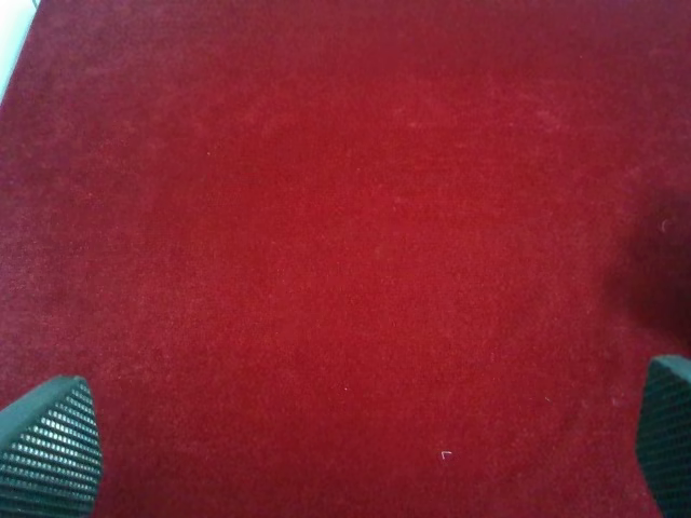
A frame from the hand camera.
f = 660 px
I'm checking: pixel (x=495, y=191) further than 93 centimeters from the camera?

No

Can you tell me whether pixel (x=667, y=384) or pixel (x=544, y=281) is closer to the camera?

Pixel (x=667, y=384)

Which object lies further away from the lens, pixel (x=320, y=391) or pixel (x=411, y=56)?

Pixel (x=411, y=56)

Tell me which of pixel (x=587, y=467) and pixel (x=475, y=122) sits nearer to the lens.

Pixel (x=587, y=467)

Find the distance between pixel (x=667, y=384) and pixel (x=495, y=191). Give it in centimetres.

35.7 centimeters

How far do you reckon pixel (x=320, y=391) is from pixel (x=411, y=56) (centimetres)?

29.3 centimeters

